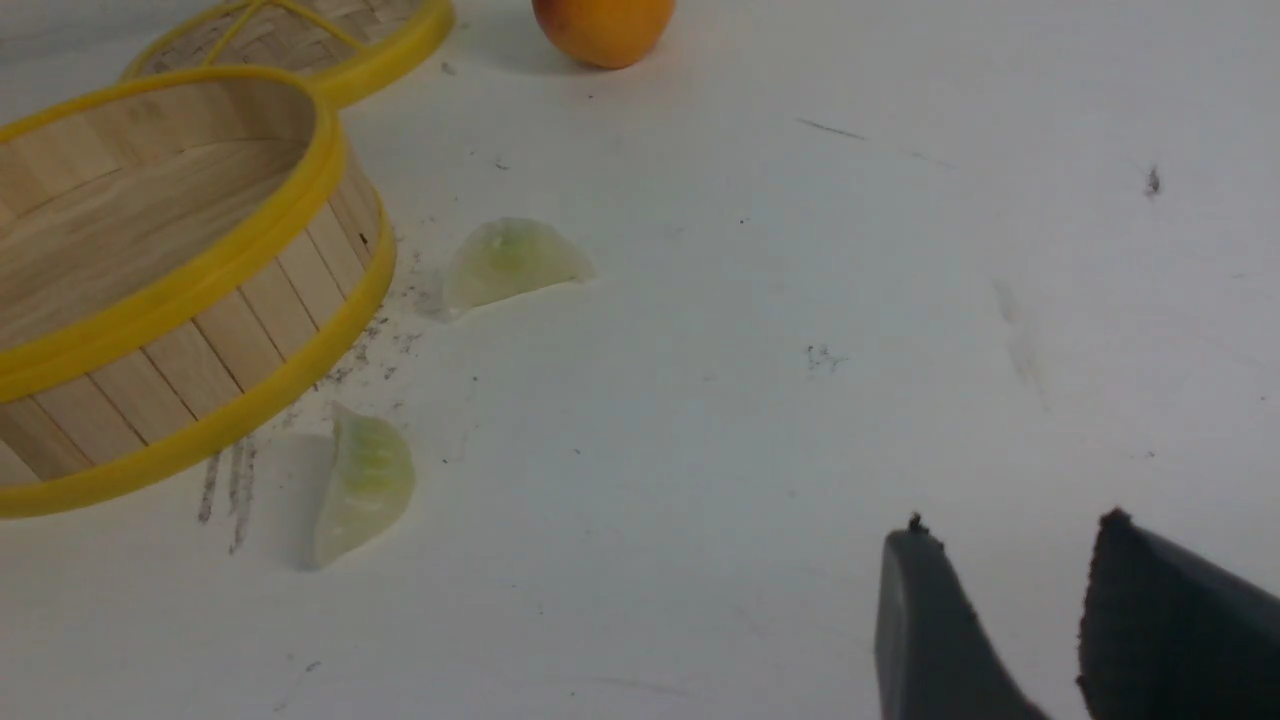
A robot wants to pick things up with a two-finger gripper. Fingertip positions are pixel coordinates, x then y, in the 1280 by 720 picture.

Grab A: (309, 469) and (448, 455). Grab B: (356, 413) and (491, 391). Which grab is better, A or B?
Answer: A

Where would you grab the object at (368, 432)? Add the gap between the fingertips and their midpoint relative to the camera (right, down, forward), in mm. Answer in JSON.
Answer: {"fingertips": [[315, 486], [440, 466]], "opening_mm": 44, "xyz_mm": [-95, 34, 308]}

